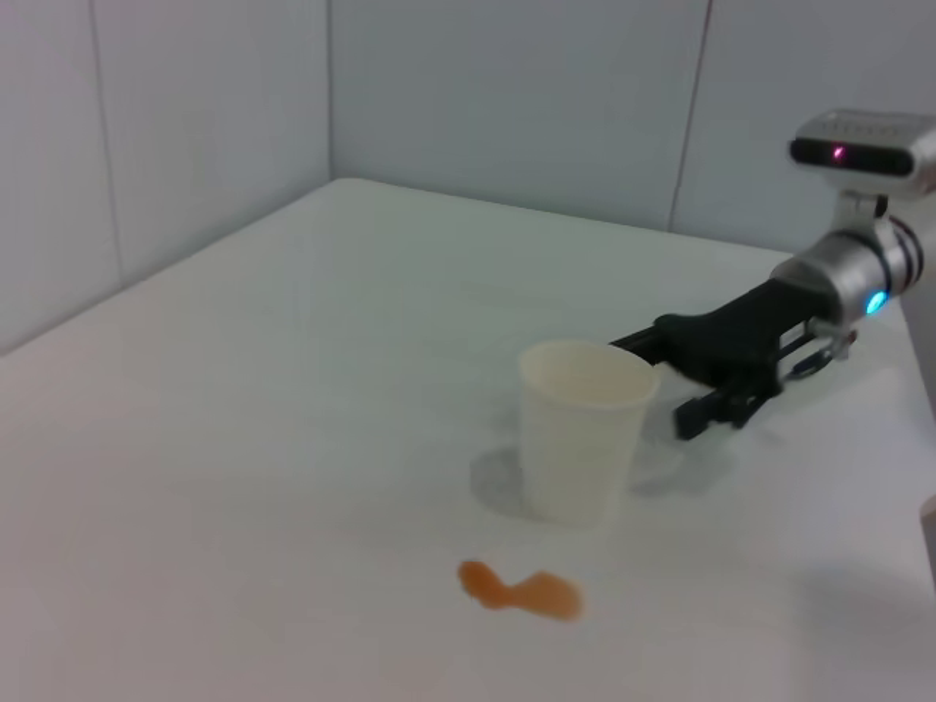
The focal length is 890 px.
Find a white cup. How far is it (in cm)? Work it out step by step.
Pixel: (574, 439)
Endpoints: (589, 342), (589, 524)
Span in the image = 524 - 342 = 182 px
Physical span ≈ 9.7 cm
Depth = focal length × physical span / span in the image = 890 × 9.7 / 182 = 47.4 cm
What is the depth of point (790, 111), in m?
0.86
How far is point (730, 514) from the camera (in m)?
0.50
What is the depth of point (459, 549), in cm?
45.0
